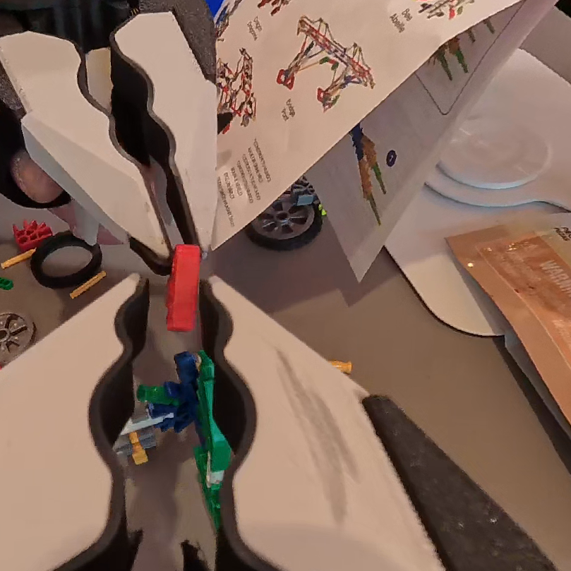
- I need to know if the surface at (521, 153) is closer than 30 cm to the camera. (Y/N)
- N
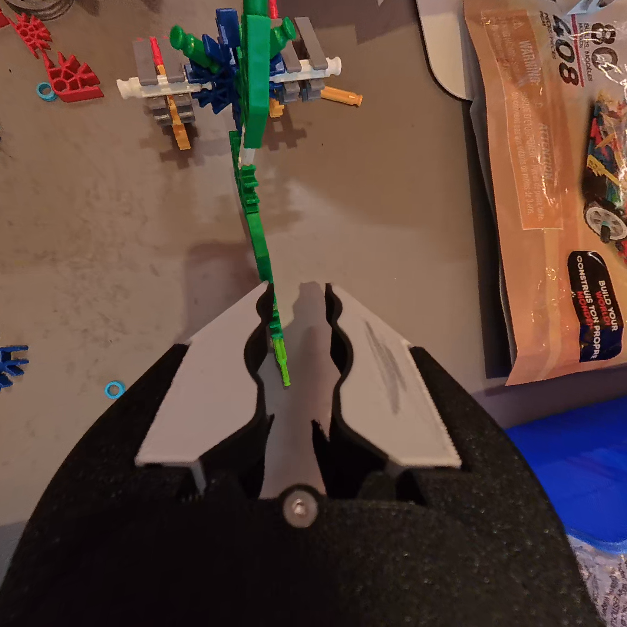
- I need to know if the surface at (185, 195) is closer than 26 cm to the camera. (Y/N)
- Y
